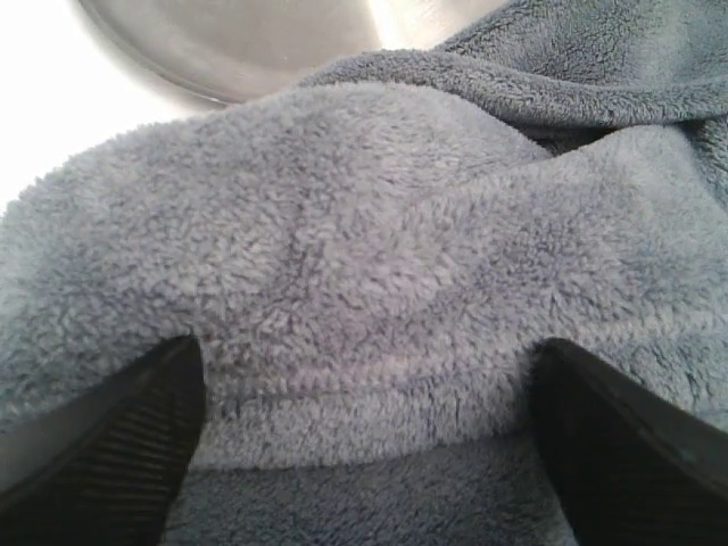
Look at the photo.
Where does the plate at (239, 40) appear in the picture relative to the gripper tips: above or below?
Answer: Above
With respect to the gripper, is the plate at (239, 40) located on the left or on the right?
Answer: Left
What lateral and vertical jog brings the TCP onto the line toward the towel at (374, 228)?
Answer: Right by 0 centimetres, then up by 4 centimetres
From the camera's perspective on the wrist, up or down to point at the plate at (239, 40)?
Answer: Up
